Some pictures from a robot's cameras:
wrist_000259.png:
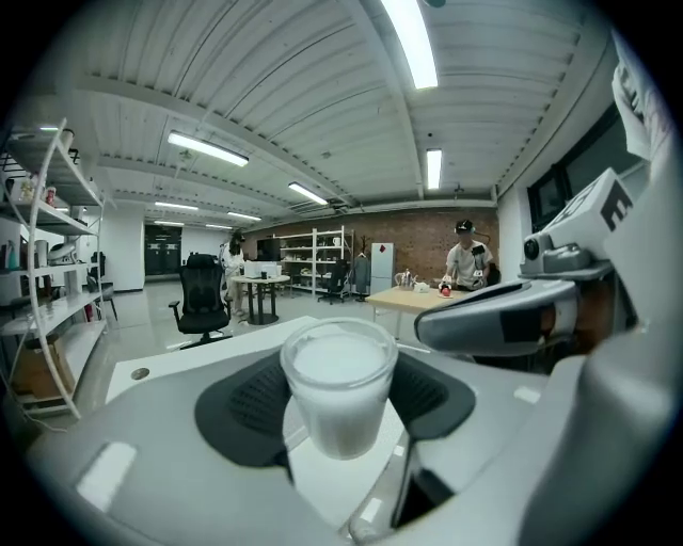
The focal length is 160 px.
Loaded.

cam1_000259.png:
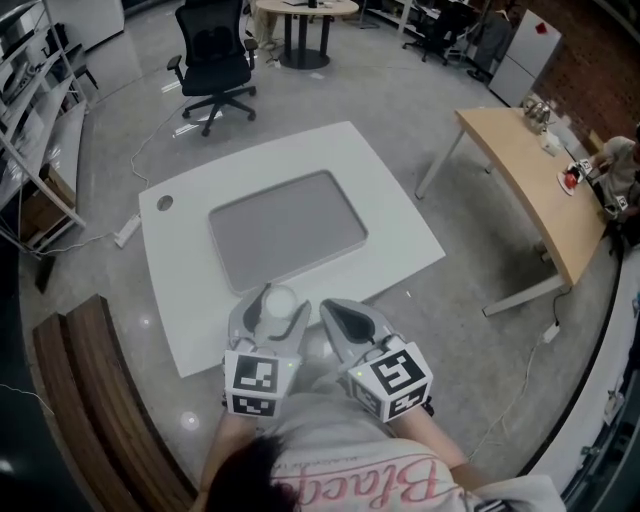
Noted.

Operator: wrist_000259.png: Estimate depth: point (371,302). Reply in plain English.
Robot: Point (371,302) sits about 0.95 meters away.
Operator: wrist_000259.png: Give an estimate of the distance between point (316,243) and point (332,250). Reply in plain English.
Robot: It comes to 0.40 meters.
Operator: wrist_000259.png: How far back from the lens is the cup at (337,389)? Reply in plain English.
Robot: That's 0.06 meters.
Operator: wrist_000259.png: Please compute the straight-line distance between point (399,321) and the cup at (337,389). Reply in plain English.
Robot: Estimated: 1.62 meters.
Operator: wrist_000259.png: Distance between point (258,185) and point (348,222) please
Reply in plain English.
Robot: About 2.00 meters, straight-line.
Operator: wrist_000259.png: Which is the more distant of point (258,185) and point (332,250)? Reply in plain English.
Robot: I think point (332,250).
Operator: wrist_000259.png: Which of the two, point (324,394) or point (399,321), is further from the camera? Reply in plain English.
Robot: It would be point (399,321).
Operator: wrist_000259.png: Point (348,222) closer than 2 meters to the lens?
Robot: No
